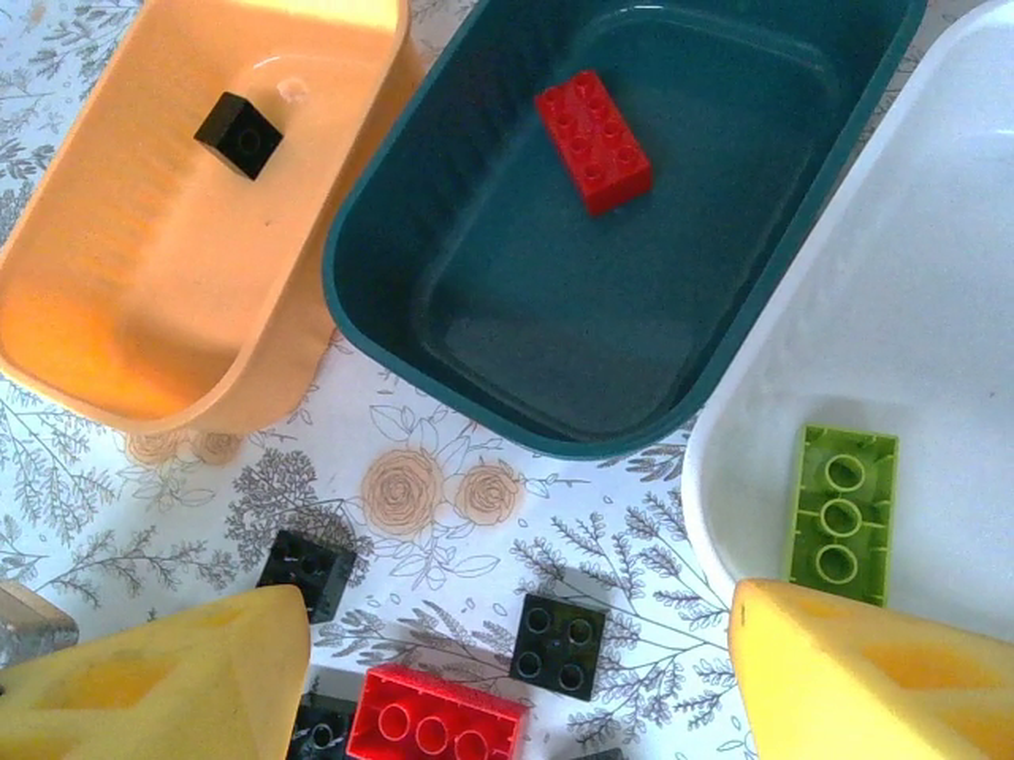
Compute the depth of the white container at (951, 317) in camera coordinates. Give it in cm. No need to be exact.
24 cm.
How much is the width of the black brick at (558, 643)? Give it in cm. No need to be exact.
3 cm.
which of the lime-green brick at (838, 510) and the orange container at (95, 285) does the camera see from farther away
The orange container.
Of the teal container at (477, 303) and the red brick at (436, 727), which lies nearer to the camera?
The red brick.
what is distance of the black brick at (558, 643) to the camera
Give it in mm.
231 mm.
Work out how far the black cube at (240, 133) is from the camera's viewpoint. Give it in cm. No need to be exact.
33 cm.
